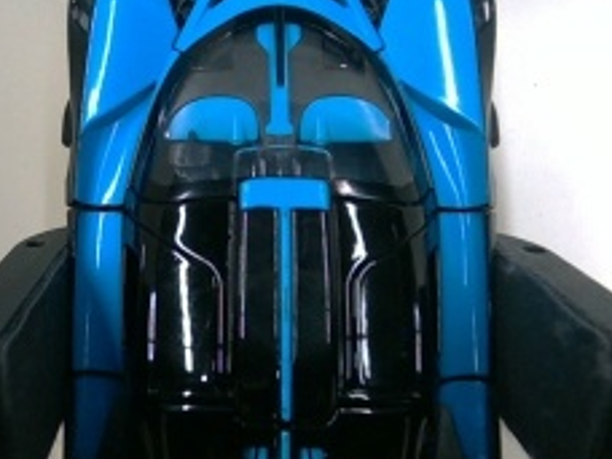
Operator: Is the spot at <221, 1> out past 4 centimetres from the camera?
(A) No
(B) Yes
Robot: B
